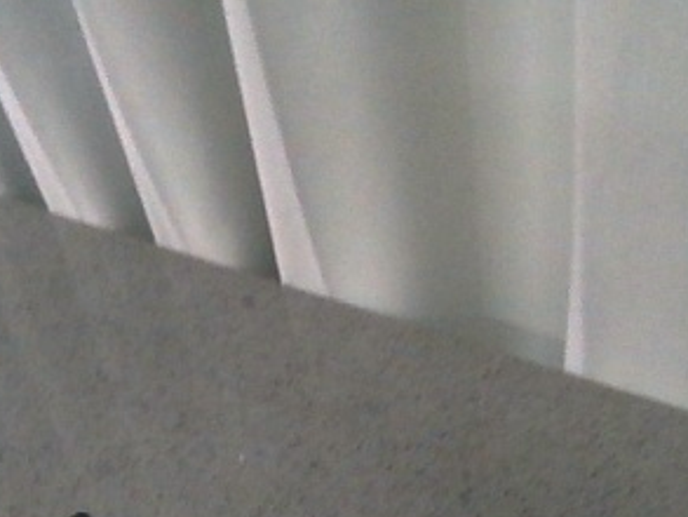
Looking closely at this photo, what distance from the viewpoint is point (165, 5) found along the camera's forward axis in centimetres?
53.7

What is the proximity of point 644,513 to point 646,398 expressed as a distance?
0.274ft

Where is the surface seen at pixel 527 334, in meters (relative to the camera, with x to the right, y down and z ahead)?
(0.112, 0.047, 0.576)

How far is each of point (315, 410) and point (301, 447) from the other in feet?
0.104

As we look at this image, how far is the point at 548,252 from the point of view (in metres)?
0.510

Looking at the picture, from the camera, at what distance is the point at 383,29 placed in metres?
0.483

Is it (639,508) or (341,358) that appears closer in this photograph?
(639,508)

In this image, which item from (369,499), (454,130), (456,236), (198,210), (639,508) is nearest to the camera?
(639,508)

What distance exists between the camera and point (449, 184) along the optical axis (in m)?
0.551

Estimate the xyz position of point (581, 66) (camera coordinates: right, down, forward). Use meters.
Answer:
(0.096, -0.077, 0.390)

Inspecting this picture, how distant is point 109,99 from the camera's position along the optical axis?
60.3cm

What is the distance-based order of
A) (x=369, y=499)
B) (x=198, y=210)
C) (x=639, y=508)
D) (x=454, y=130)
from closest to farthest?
(x=639, y=508) < (x=369, y=499) < (x=454, y=130) < (x=198, y=210)

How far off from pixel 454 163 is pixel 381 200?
48 millimetres

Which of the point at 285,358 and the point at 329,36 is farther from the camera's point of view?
the point at 285,358

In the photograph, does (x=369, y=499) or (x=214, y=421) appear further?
(x=214, y=421)

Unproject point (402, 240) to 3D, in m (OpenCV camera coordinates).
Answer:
(0.035, -0.010, 0.575)

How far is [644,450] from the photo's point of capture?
0.473m

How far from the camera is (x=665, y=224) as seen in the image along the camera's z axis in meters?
0.434

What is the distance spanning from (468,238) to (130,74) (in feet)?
0.748

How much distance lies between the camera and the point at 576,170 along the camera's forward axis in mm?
432

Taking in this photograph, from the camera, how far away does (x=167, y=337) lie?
1.996 feet

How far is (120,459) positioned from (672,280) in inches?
12.09

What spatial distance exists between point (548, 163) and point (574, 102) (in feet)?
0.197
